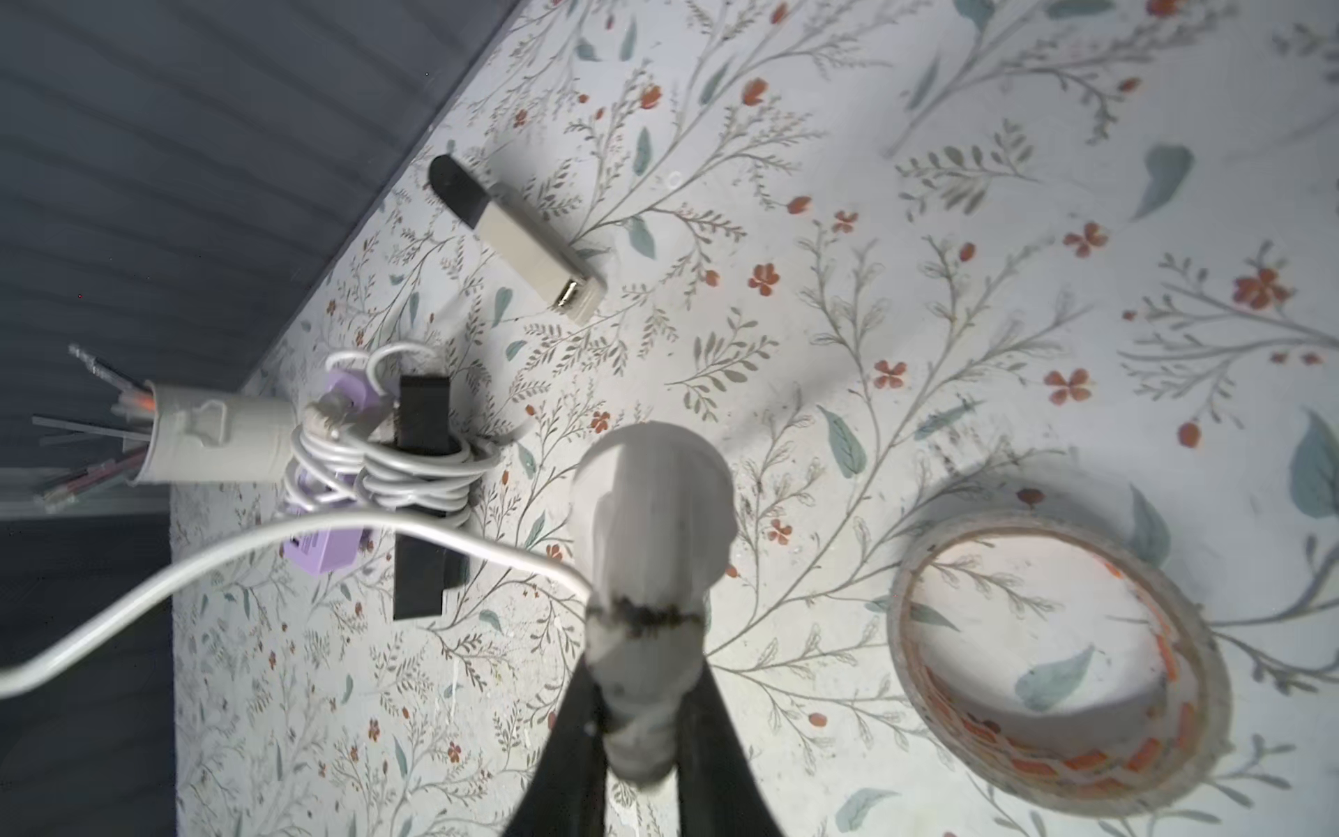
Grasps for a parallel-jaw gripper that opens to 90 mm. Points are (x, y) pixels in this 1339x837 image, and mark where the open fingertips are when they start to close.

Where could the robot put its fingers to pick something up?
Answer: [[501, 268], [538, 205]]

